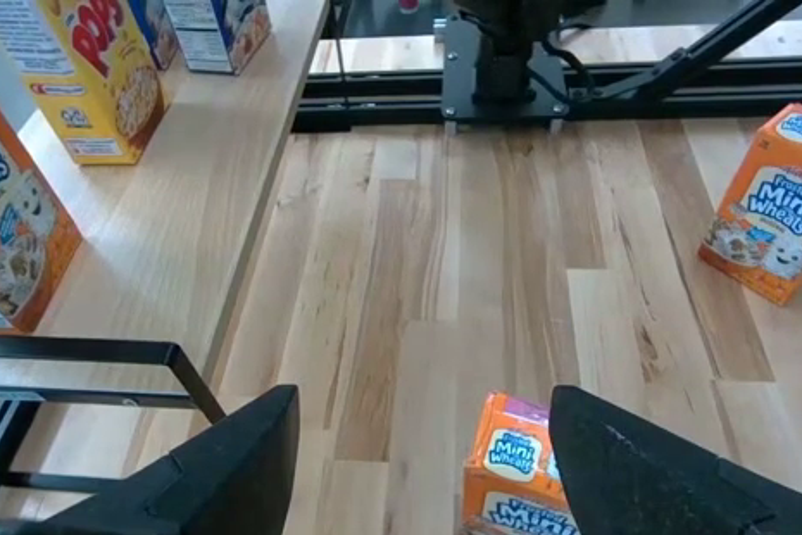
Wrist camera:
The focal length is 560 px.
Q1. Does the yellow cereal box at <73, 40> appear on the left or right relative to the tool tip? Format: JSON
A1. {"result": "left"}

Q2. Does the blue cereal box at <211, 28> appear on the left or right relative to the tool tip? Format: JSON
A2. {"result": "left"}

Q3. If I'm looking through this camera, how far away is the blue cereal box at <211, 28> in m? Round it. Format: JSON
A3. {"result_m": 0.39}

